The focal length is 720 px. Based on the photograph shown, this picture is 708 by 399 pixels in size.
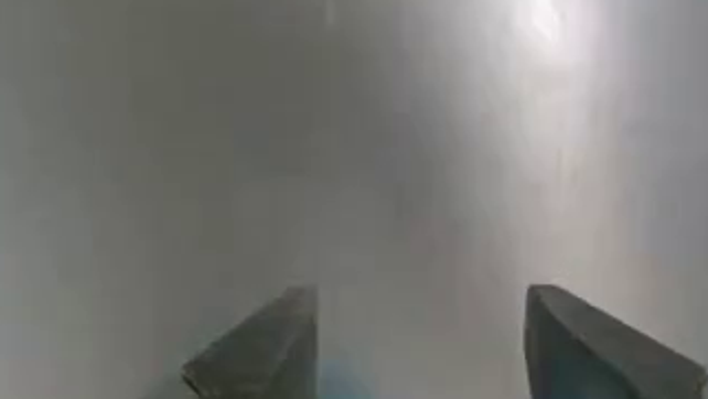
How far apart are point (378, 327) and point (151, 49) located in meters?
0.13

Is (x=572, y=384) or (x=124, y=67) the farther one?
(x=124, y=67)

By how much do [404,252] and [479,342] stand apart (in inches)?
1.72

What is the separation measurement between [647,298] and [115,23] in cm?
21.2

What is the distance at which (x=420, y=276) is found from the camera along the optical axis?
25.8 centimetres

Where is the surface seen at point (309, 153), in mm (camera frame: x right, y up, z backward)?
(-15, 16, -250)

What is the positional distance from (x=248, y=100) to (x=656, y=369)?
0.19m

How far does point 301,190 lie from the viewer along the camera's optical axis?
0.25 meters

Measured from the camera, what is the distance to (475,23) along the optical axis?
24.4cm

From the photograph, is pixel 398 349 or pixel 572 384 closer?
pixel 572 384

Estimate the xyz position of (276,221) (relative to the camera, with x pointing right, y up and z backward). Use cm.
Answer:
(-2.7, -0.8, -25.4)

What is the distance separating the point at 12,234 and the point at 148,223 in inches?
1.95

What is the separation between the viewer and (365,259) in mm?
256

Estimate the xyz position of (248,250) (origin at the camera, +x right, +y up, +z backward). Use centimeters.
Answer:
(-3.8, -1.8, -25.5)

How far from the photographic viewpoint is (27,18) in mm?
241

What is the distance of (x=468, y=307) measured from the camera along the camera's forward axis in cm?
26.0

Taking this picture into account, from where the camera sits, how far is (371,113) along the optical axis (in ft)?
0.81

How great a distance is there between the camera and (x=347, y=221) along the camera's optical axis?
0.25 metres

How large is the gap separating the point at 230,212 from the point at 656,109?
0.503ft

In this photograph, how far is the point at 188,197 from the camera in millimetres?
252

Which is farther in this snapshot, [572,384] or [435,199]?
[435,199]
